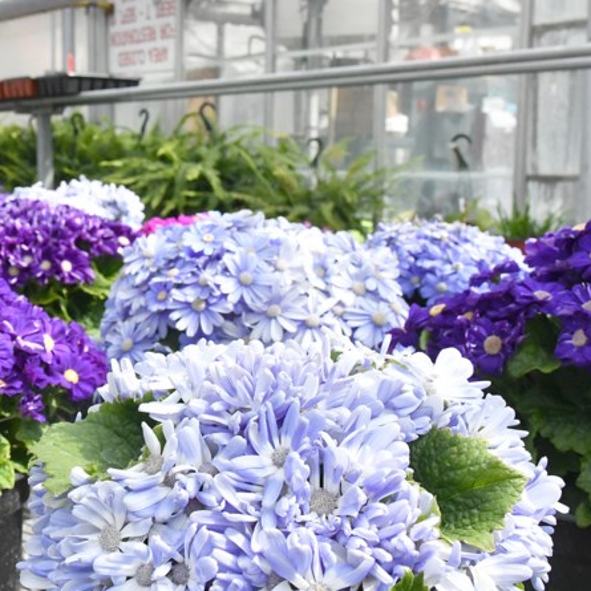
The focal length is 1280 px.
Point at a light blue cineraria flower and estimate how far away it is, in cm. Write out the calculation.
Location: (250, 286)
Endpoints: (112, 291), (396, 283)
Apparent size = sqrt((396 - 112)**2 + (291 - 283)**2) = 284 px
True size ~ 22.4 cm
Distance = focal length * true size / apparent size = 1280 * 22.4 / 284 = 101.0 cm
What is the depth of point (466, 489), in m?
0.646
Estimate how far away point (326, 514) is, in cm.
60.4
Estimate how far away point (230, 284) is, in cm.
97.9
